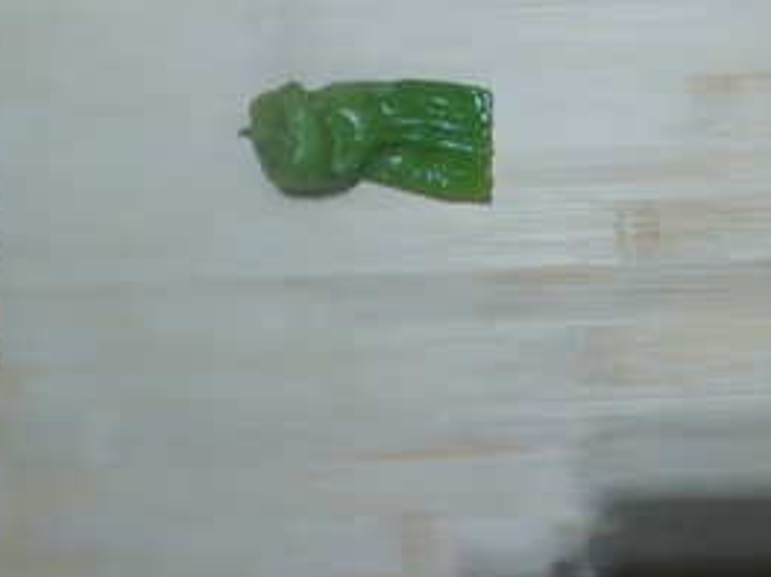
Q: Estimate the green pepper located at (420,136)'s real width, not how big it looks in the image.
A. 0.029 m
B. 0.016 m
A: A. 0.029 m
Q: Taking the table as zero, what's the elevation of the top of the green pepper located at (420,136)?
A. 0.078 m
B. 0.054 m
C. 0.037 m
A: C. 0.037 m
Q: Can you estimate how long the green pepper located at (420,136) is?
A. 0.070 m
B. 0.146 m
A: A. 0.070 m
